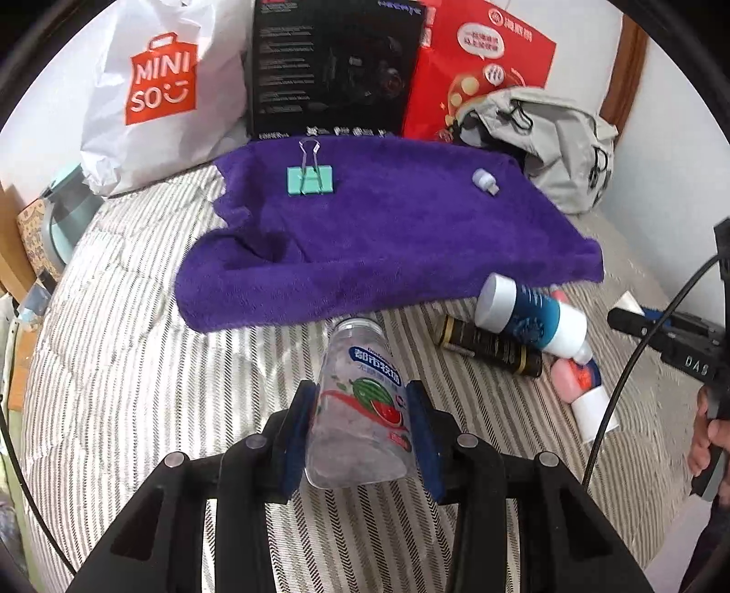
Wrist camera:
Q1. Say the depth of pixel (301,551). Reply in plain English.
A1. Pixel (301,551) sits 9.5cm from the camera.

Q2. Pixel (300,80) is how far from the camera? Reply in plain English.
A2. Pixel (300,80) appears at a camera distance of 24.9cm.

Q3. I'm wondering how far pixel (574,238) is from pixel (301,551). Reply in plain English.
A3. The actual distance between pixel (301,551) and pixel (574,238) is close to 34.4cm.

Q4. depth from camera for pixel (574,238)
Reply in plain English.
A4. The camera is separated from pixel (574,238) by 22.5cm.

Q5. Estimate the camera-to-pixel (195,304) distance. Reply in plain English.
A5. In camera coordinates, pixel (195,304) has a depth of 13.6cm.

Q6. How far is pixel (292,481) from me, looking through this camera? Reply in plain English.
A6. The camera is separated from pixel (292,481) by 7.2cm.

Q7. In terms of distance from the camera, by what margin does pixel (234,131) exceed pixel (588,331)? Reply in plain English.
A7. From the viewpoint, pixel (234,131) is farther than pixel (588,331) by approximately 8.3cm.

